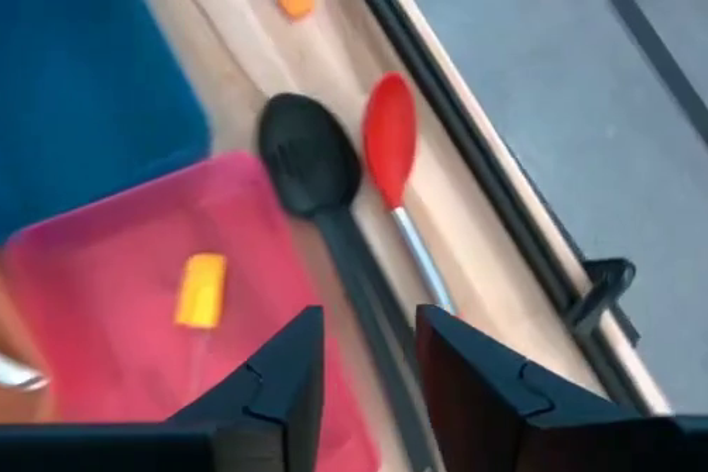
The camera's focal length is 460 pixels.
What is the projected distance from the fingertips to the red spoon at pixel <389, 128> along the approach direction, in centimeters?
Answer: 29.8 centimeters.
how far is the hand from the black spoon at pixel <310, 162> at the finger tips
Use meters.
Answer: 0.296 meters.
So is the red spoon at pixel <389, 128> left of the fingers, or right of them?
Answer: Right.
